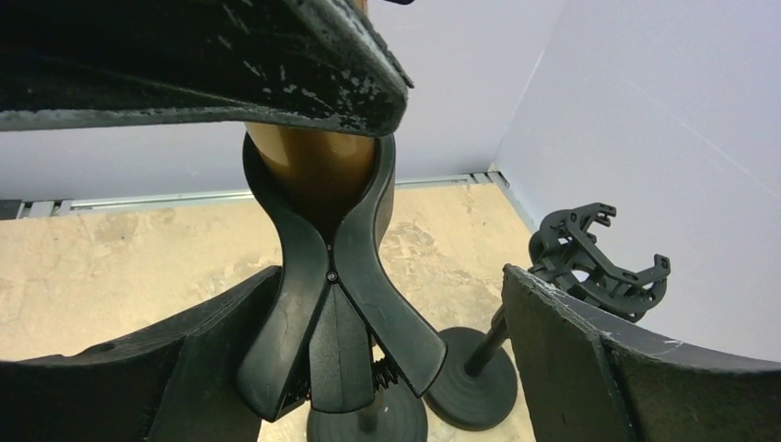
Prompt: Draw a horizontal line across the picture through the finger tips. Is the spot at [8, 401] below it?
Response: yes

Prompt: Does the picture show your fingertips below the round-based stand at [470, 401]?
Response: no

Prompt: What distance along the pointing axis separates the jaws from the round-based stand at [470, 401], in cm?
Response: 6.4

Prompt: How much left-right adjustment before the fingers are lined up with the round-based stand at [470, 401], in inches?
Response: 2.9 right

